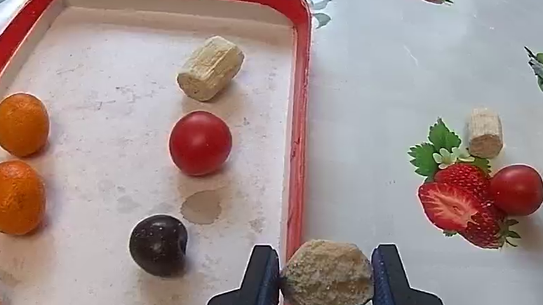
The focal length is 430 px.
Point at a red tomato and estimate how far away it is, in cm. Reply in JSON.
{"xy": [202, 137], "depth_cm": 20.8}
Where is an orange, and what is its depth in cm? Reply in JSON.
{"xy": [11, 194], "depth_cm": 16.0}
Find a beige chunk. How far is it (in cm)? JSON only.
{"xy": [327, 280], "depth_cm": 11.4}
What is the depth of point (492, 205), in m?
0.251
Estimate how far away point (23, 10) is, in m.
0.241
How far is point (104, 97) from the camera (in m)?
0.243
